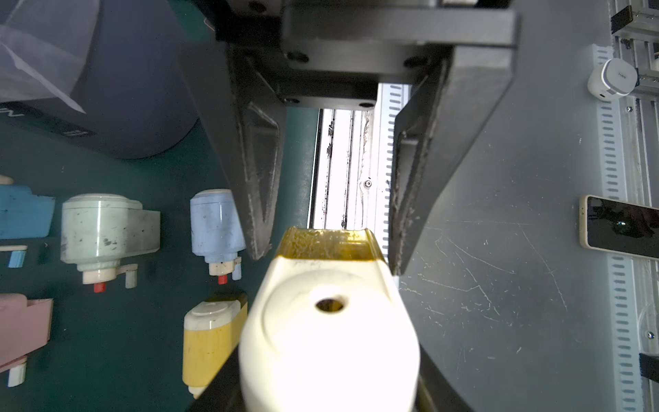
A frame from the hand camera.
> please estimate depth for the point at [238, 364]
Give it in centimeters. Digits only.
6.1
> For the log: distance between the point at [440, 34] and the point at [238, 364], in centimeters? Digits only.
9.9
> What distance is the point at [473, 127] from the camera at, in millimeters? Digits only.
73
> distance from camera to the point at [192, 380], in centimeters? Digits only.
21.8
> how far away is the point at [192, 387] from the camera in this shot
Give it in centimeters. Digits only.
21.8
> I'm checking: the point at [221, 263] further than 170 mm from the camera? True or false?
true
